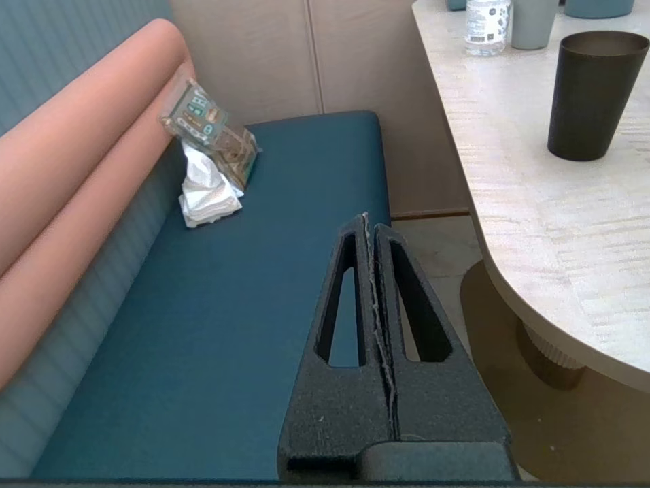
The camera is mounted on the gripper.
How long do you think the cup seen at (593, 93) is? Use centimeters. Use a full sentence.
The maximum extent of the cup seen at (593, 93) is roughly 13.3 centimeters.
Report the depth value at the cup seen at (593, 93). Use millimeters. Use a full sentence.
The cup seen at (593, 93) appears at a camera distance of 437 millimeters.
